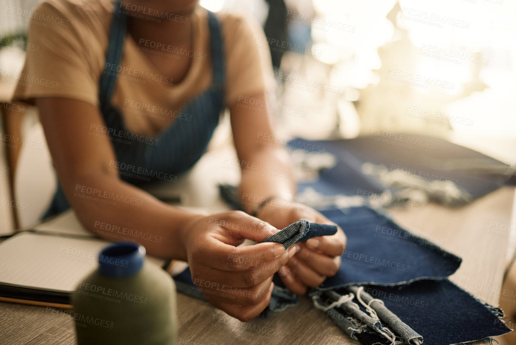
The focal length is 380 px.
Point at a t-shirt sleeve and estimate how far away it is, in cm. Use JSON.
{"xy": [245, 59], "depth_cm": 77.7}
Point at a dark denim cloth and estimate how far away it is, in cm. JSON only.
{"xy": [412, 159], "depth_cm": 95.2}
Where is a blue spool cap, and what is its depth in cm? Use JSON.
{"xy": [121, 259], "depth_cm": 30.1}
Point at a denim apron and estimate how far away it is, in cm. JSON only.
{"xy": [168, 139], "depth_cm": 73.1}
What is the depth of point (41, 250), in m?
0.51
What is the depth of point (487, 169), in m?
0.85
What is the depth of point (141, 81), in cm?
70.0
